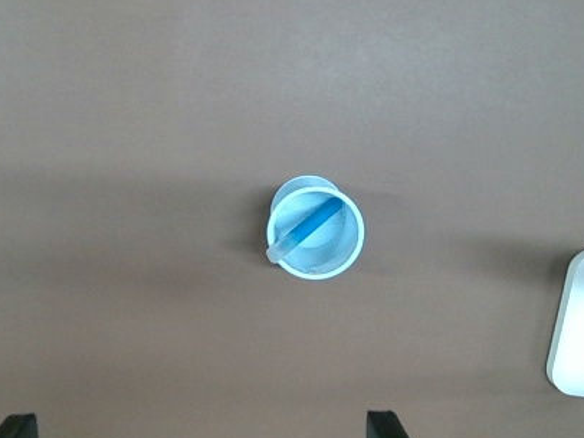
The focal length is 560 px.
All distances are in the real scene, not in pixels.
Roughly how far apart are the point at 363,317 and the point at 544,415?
0.806 ft

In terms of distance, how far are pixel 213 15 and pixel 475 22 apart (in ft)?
0.889

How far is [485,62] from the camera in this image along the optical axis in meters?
0.599

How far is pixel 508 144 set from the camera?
616 mm

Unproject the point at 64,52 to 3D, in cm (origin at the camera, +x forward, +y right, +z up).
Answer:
(57.6, -24.5, 17.9)

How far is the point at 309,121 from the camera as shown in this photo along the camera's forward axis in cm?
60.2

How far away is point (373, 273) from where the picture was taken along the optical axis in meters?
0.636

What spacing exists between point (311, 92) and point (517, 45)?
0.712 feet

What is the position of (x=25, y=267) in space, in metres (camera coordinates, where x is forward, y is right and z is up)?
(0.617, -0.309, -0.056)

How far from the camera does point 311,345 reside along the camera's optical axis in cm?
64.9

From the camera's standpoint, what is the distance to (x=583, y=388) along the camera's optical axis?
2.140ft

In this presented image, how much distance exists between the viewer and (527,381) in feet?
2.191

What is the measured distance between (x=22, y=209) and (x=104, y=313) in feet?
0.495

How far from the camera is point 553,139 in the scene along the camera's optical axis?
617 millimetres

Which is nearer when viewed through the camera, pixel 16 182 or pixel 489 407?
pixel 16 182

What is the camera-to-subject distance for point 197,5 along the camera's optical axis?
0.575 meters

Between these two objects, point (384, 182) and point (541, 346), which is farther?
point (541, 346)

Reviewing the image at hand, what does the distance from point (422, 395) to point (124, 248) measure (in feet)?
1.265

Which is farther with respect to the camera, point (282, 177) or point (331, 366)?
point (331, 366)

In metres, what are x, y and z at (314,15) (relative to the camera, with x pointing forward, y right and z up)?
(0.582, 0.022, 0.212)

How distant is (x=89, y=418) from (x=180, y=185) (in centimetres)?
30.9
